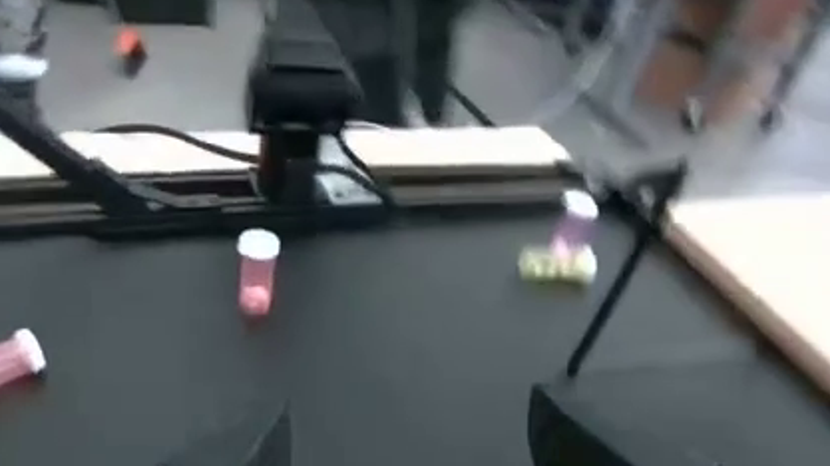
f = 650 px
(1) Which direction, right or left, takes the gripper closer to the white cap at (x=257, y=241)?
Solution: left
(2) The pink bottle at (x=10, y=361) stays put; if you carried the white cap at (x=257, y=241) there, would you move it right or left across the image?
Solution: left
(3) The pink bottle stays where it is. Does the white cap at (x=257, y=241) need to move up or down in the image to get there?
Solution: down
